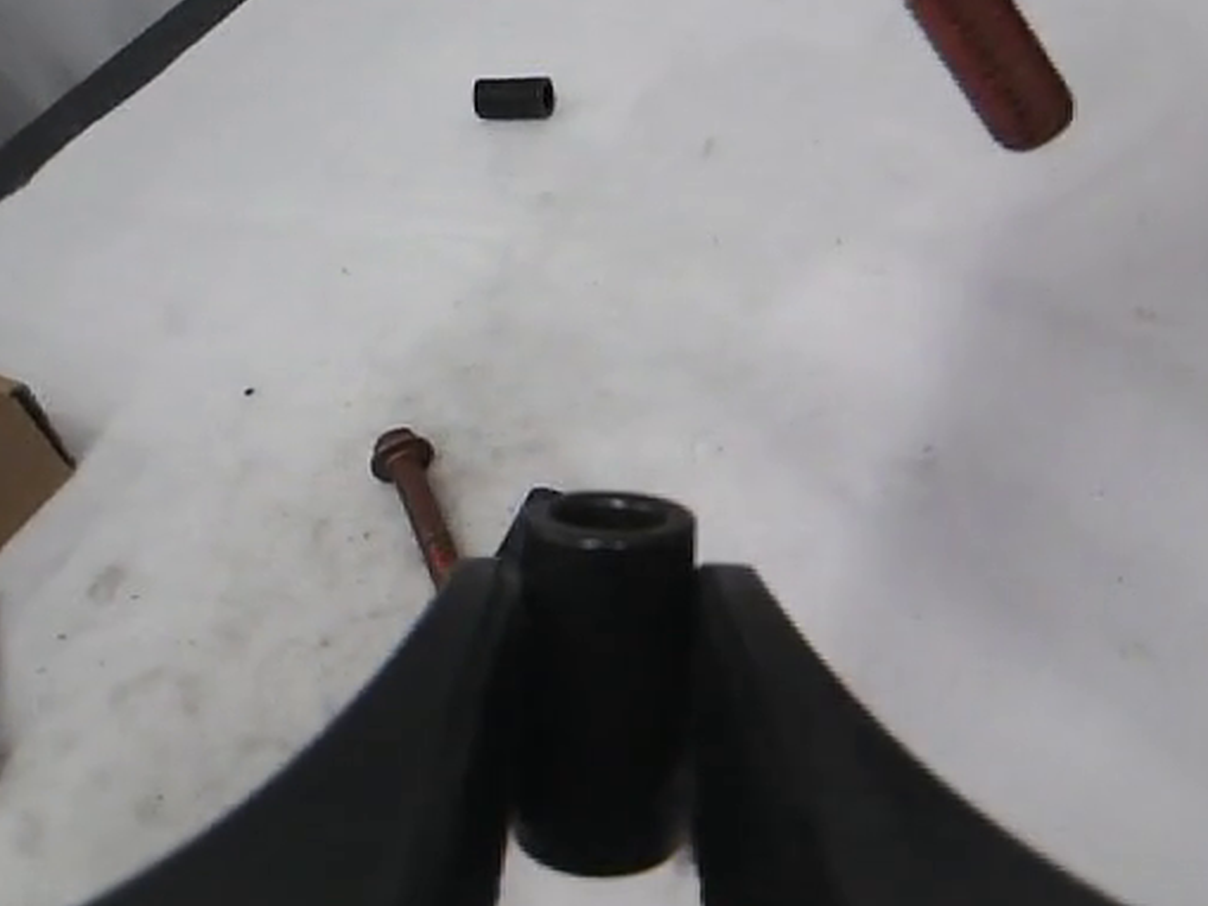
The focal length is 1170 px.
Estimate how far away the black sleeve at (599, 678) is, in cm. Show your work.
Physical span ≈ 3.6 cm
Endpoints: (599, 492), (599, 876)
Apparent span = 876 - 492 = 384 px
Depth = focal length × physical span / apparent span = 1170 × 3.6 / 384 = 11.0 cm
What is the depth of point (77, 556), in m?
0.383
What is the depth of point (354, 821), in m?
0.071
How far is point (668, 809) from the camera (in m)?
0.110
